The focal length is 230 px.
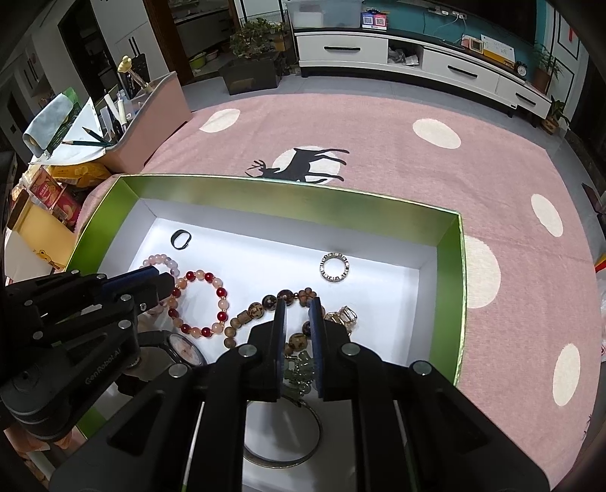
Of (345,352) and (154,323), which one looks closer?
(345,352)

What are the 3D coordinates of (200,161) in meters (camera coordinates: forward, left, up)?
(0.271, 0.130, 0.110)

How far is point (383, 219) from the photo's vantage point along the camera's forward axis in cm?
12.6

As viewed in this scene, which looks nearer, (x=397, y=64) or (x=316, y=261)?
(x=316, y=261)

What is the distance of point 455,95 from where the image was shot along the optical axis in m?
1.120

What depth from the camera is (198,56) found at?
1.974m

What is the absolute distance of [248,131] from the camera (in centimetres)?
28.8

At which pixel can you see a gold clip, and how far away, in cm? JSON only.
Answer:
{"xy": [343, 316], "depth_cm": 14.2}

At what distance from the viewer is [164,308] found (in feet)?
0.567

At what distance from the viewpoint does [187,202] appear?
17.3cm

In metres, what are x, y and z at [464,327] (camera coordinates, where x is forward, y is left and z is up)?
(0.075, -0.069, -0.034)

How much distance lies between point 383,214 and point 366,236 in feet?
0.084

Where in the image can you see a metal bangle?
[282, 450]

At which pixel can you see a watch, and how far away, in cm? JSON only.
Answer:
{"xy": [184, 348], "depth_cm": 13.3}

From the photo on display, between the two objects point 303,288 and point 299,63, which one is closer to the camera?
point 303,288

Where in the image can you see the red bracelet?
(201,307)

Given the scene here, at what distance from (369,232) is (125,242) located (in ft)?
0.738

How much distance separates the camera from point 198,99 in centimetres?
145.8

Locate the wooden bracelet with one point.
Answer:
(265, 307)

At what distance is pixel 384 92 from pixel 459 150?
127.8cm

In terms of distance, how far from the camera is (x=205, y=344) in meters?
0.155

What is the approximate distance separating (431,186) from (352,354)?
200mm
